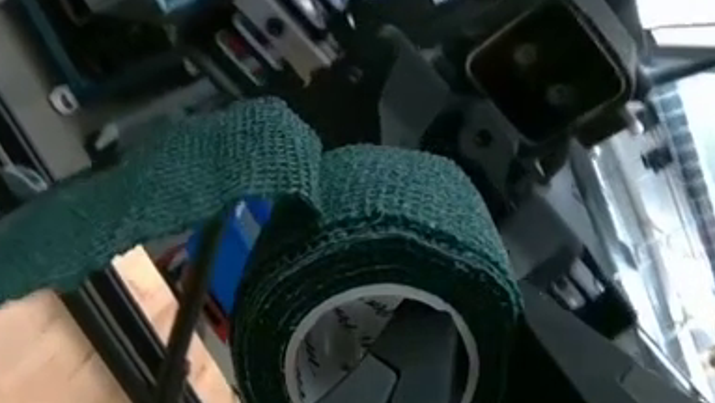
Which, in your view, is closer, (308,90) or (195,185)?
(195,185)

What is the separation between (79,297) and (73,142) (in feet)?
6.162

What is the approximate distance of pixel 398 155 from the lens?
109 millimetres

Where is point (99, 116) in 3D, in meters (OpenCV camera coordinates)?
(-0.994, -0.331, 2.463)

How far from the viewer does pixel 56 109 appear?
2.294 m

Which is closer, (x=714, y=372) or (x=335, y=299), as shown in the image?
(x=335, y=299)

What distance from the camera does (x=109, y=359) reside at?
0.623 metres

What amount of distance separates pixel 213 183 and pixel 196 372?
720 millimetres

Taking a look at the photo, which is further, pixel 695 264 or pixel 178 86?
pixel 695 264

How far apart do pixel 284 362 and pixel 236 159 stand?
0.033m

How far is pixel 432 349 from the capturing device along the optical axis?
0.244 feet

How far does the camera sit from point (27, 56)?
2269 mm

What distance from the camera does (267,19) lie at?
19.2 cm

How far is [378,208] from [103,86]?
249.9cm

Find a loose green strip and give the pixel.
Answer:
(28, 245)

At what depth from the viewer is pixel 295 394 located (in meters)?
0.099

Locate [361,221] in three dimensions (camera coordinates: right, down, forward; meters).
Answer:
(0.001, 0.003, 0.090)

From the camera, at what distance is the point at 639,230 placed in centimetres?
443.7
